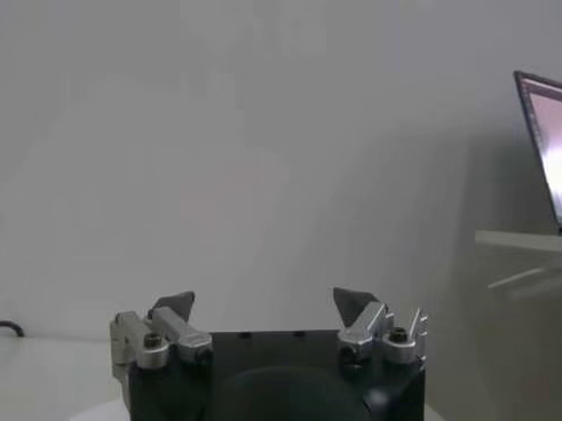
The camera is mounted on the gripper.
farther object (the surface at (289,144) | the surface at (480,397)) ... the surface at (480,397)
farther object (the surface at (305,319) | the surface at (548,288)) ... the surface at (305,319)
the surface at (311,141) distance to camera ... 56.4 centimetres
